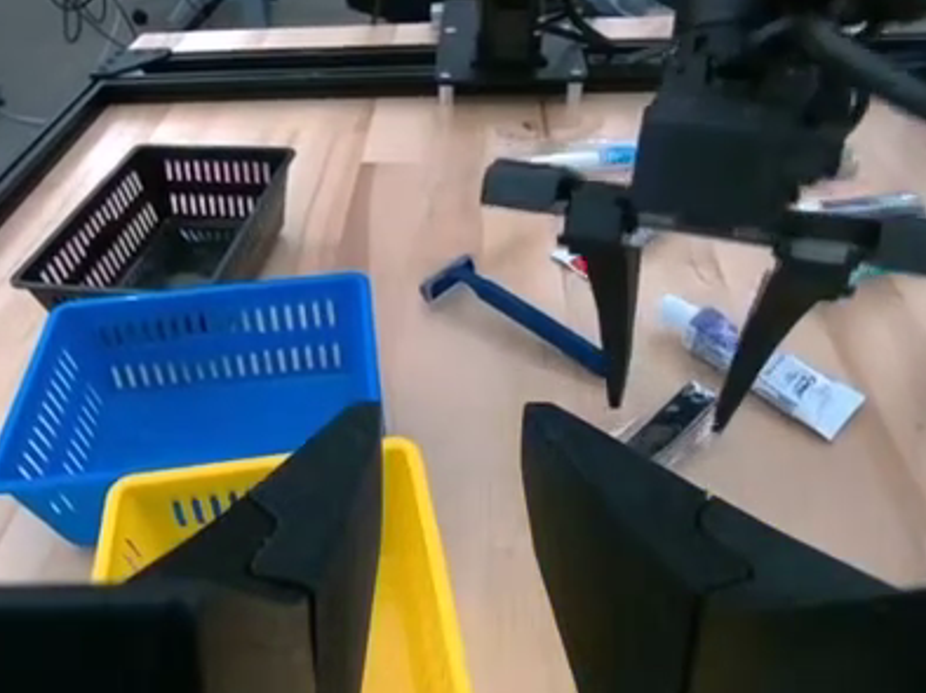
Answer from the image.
Query: Reading the photo right to left like a line of Arabic text, do you come to the blue bin near (200, 374) after or before the photo's centre?
Result: after
Query: In photo terms, if a rope tied to the blue bin near (200, 374) is pulled rightwards, does the blue bin near (200, 374) move away from the centre or toward the centre?
Result: toward the centre
